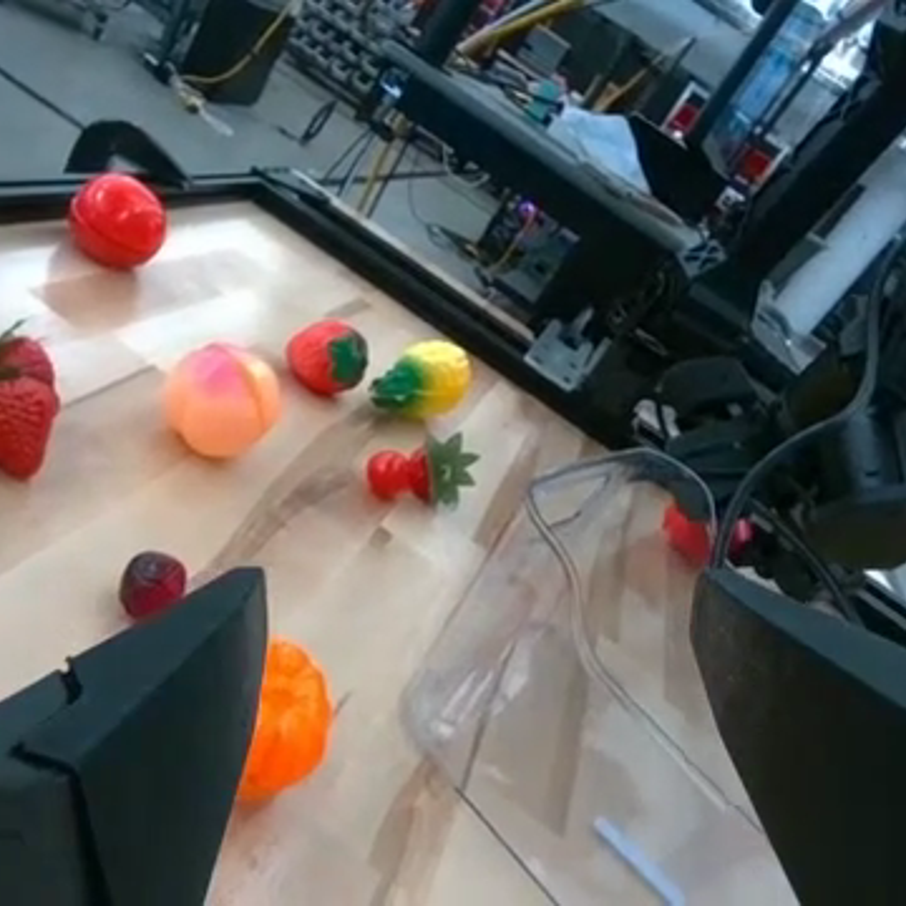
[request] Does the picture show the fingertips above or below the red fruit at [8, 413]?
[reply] below
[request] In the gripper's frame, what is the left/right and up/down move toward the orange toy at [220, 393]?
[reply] left 0.095 meters, then down 0.040 meters
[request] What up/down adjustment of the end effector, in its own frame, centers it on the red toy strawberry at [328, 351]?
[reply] down 0.047 meters
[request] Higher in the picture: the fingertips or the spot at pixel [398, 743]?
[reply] the fingertips
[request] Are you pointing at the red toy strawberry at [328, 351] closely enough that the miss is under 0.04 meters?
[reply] no
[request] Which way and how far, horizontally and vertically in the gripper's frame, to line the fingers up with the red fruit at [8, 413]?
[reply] left 0.159 meters, then down 0.030 meters
